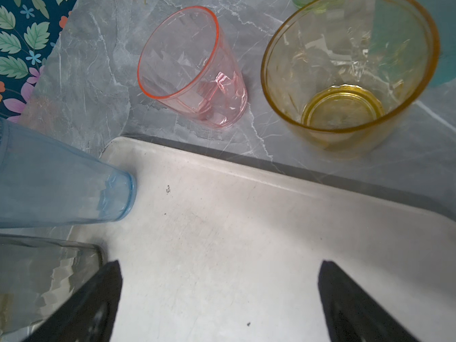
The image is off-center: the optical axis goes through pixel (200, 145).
Using camera axes x right, y down, z forward, what displacement in inches would take the gripper's fingertips to the pale blue tumbler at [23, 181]?

(-5.9, -0.9, 3.3)

